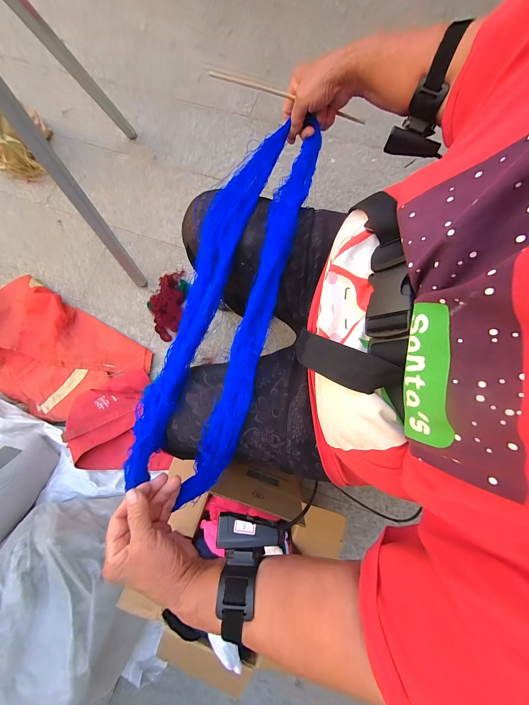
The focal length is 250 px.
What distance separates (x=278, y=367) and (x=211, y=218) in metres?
0.239

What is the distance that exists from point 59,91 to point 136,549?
66.44 inches

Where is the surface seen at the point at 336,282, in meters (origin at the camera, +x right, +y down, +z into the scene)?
(0.067, -0.066, 0.232)

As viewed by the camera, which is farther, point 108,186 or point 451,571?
point 108,186

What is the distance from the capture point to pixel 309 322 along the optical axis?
0.346 m

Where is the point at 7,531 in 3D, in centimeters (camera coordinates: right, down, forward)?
(-60.6, 42.3, 58.8)

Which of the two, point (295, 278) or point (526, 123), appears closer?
point (526, 123)

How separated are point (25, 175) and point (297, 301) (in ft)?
4.101

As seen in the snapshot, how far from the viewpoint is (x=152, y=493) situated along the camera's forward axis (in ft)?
1.008

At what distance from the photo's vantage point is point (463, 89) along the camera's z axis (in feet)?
0.843

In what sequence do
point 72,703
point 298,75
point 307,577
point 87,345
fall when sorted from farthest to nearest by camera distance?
point 87,345, point 72,703, point 298,75, point 307,577

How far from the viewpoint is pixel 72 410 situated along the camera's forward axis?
0.707m

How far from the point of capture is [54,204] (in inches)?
36.81

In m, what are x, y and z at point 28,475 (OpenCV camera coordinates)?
(-0.613, 0.320, 0.647)

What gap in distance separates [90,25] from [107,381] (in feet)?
4.294

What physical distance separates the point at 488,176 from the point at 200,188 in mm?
973

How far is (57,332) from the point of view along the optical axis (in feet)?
2.538

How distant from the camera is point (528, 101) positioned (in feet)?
0.471

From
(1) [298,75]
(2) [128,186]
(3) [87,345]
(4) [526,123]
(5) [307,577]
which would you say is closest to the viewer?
(4) [526,123]

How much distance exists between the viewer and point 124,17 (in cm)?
96.4

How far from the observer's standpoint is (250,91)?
3.458ft

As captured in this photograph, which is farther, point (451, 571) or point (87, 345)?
point (87, 345)

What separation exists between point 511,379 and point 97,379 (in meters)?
0.944
